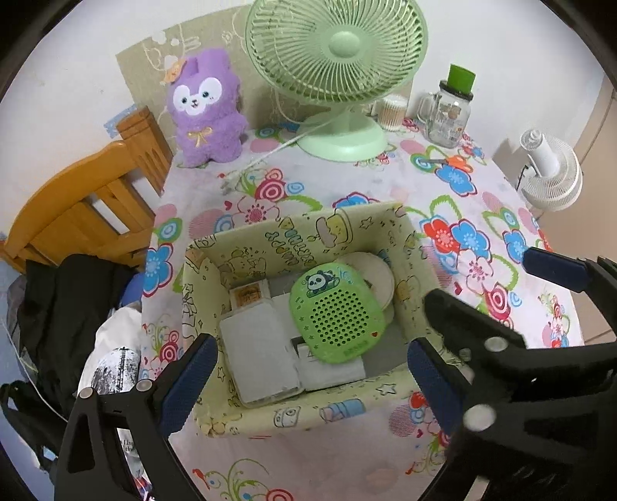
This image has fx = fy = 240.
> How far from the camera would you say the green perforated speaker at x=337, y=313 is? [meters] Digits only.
0.206
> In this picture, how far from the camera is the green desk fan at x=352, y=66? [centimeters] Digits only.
19.3
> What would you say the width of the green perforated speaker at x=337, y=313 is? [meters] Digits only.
0.072
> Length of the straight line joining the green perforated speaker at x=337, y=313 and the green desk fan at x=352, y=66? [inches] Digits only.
10.7
